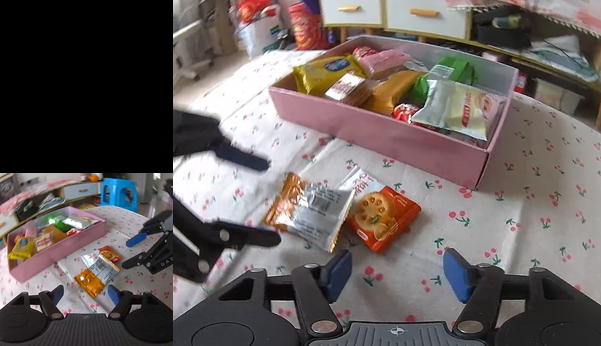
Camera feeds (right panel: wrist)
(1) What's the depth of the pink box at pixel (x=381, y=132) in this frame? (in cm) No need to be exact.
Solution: about 21 cm
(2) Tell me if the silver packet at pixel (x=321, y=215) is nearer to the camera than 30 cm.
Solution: yes
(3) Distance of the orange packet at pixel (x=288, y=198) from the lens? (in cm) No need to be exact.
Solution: about 19 cm
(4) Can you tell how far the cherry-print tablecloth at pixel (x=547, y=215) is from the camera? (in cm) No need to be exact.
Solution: about 18 cm
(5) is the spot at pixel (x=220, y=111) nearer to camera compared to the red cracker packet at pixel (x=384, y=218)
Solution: no
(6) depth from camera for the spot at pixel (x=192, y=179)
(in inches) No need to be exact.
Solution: about 9 in
